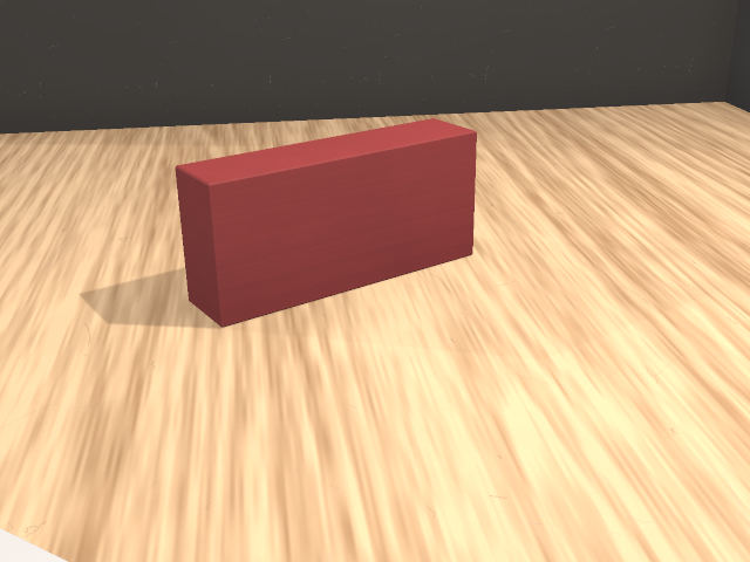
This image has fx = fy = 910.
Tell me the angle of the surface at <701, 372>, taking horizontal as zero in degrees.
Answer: 0
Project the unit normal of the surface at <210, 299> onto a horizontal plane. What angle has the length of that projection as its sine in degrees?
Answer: 90
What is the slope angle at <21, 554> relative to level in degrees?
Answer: 0
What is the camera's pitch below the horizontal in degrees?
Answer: 24
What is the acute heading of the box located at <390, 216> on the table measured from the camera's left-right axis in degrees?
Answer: 35
